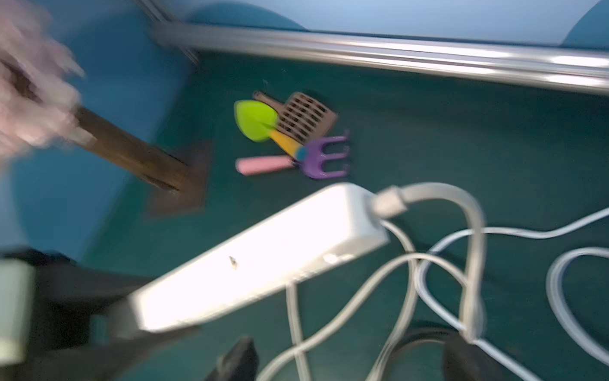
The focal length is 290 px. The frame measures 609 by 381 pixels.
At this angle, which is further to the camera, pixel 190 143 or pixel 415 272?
pixel 190 143

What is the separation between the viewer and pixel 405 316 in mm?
360

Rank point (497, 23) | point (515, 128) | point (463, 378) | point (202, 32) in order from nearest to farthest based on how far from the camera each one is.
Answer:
point (463, 378) → point (497, 23) → point (515, 128) → point (202, 32)

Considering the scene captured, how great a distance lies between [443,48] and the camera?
0.389m

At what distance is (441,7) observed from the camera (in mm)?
379

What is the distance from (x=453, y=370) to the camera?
0.081 metres

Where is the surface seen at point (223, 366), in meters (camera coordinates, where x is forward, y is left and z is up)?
(0.085, 0.022, -0.046)

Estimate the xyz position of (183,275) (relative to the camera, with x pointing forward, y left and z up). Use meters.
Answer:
(0.190, 0.073, -0.049)

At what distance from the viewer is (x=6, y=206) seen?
592 millimetres

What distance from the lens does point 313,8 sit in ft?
1.617

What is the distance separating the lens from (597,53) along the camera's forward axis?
11.98 inches

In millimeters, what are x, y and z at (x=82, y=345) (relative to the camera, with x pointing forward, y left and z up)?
(219, 148, -98)

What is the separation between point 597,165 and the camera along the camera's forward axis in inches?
12.73

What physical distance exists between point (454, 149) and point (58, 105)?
0.524 metres

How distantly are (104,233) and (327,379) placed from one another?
1.819 ft

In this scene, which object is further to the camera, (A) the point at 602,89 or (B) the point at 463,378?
(A) the point at 602,89

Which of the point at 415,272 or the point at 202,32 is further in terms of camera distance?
the point at 202,32

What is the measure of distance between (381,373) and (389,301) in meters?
0.080

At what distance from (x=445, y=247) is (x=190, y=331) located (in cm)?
31.3

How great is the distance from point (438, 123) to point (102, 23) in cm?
67.5

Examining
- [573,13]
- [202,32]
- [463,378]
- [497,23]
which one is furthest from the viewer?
[202,32]

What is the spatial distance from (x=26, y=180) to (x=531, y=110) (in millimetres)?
862

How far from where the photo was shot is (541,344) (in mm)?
290
